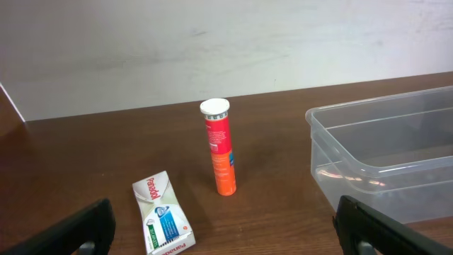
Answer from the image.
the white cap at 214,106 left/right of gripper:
Left
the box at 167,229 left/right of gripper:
Left
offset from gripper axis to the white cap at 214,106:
Left by 0.6 in / down by 0.9 in
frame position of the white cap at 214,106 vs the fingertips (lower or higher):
Higher
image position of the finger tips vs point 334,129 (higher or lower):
Lower
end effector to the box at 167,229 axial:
4.1 in
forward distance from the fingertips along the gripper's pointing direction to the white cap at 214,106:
7.1 in
